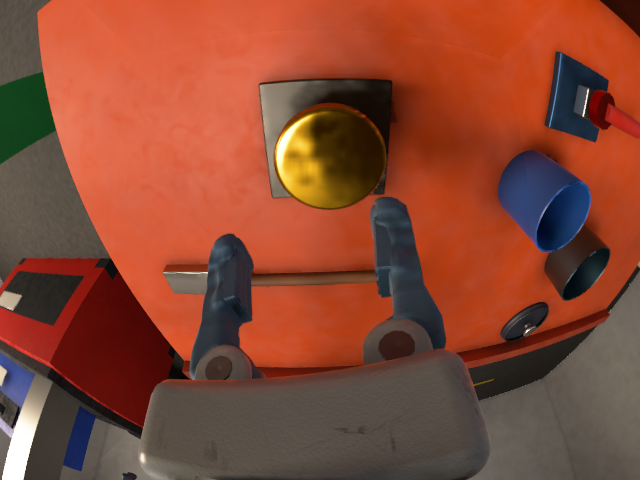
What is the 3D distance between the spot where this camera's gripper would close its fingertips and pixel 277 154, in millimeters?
80

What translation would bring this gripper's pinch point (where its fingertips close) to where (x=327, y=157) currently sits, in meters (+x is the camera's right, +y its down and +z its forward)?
(0.011, -0.054, 0.053)

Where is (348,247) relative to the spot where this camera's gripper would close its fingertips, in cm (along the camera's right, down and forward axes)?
(3.9, 1.1, 18.5)

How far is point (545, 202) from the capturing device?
18.3cm

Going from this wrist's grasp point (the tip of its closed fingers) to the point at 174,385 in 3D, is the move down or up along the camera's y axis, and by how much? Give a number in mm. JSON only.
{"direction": "down", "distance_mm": 36}

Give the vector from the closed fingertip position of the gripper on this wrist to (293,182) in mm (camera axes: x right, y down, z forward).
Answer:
(-13, -39, 65)

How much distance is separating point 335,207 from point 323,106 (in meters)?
0.076

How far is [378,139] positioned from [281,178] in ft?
0.239

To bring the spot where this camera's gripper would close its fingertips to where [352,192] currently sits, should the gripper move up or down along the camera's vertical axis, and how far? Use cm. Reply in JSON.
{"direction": "up", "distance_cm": 3.3}

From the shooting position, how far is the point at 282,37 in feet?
0.567

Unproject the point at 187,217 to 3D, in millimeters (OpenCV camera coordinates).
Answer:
(-150, -26, 278)

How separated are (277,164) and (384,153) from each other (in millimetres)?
75

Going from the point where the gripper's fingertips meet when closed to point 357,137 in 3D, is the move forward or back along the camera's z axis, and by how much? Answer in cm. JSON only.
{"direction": "forward", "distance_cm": 4.5}

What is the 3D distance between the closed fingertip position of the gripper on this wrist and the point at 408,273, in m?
0.055

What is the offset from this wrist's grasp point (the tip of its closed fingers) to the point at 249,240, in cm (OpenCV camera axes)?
(-7.5, 0.3, 17.7)

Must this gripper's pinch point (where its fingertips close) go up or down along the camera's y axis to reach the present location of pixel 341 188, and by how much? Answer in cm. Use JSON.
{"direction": "up", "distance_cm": 3.5}

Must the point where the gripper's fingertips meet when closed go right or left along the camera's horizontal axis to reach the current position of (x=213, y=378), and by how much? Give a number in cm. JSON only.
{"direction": "left", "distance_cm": 2.4}

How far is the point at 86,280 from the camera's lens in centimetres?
126.8

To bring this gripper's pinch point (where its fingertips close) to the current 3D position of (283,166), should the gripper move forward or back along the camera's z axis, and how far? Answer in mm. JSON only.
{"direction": "forward", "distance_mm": 57}

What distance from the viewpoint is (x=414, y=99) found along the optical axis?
0.675 feet
